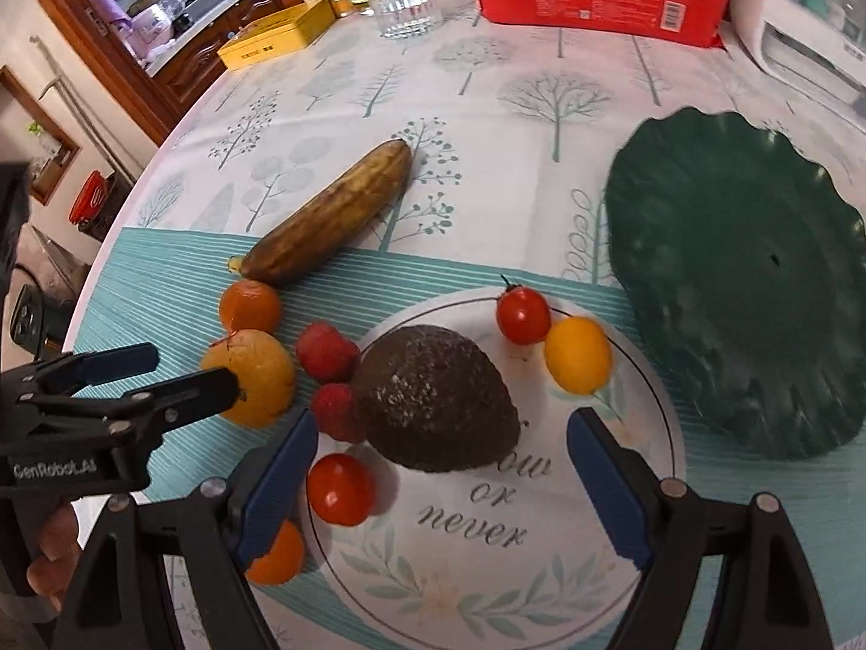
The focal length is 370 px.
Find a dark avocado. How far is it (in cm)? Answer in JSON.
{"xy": [432, 400], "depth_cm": 13.6}
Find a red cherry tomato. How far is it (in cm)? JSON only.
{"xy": [338, 482], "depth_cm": 15.3}
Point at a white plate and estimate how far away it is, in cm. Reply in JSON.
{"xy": [496, 564], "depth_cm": 14.6}
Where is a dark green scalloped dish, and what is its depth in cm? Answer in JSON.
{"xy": [754, 283], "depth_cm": 16.1}
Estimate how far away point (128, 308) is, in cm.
27.3
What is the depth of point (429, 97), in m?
0.283
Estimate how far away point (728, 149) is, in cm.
18.9
